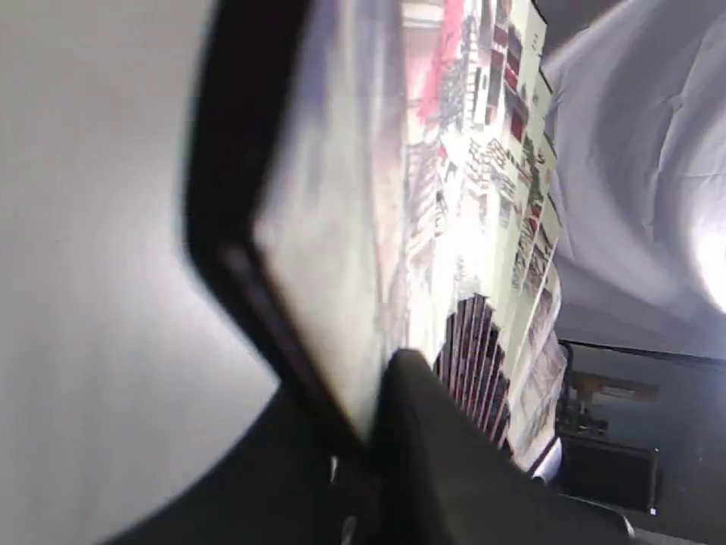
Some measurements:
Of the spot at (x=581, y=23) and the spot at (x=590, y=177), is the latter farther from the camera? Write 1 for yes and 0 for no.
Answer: 1
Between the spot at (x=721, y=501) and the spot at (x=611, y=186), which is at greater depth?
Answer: The spot at (x=721, y=501)
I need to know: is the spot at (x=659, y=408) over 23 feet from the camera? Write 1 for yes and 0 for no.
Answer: 0
